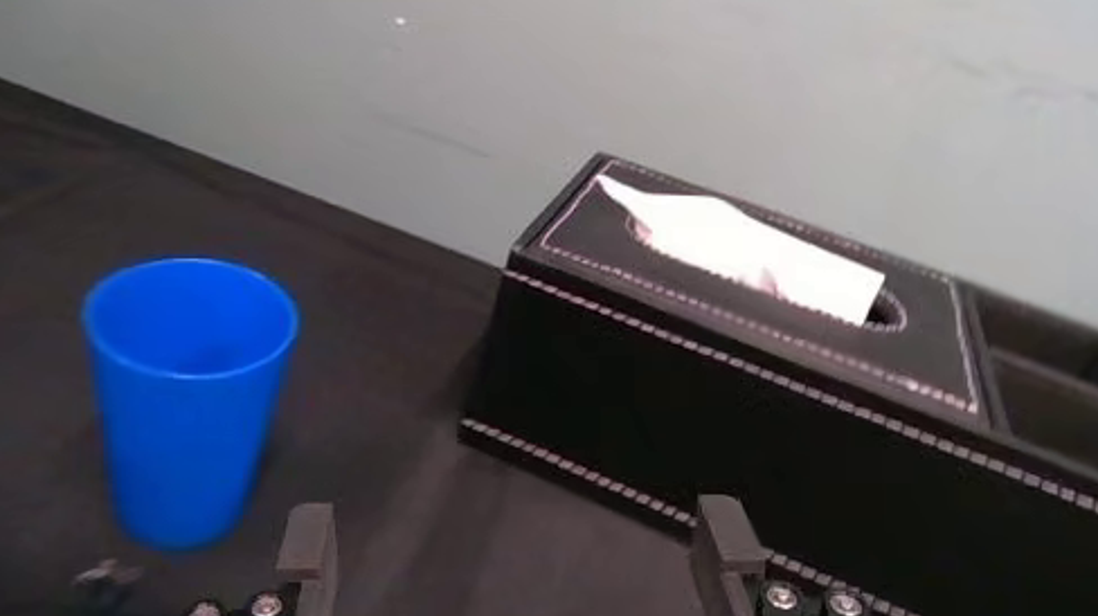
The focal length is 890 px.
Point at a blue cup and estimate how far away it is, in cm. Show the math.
Location: (192, 333)
Opposite edges: (179, 259), (227, 532)
Size in the image = sqrt((227 - 179)^2 + (532 - 259)^2) = 277 px
True size ≈ 9.4 cm
Distance from the camera = focal length * true size / size in the image = 890 * 9.4 / 277 = 30.2 cm
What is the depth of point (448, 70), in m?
0.752
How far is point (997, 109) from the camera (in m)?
0.606
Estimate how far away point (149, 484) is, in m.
0.277
